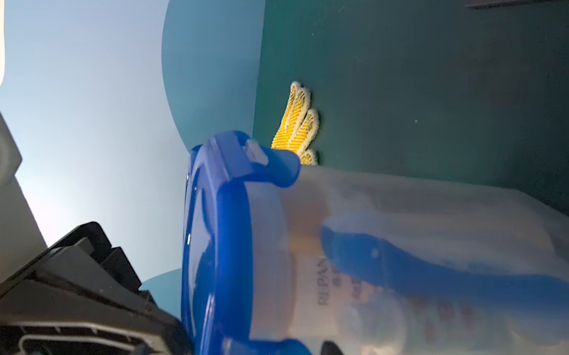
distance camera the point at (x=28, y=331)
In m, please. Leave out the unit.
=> 0.119
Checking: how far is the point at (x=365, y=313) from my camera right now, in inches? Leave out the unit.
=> 4.5
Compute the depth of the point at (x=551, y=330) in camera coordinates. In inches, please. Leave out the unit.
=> 5.5
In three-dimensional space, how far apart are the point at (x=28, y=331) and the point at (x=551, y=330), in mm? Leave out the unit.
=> 185
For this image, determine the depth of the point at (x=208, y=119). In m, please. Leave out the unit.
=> 0.731
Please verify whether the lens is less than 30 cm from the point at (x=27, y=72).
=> no
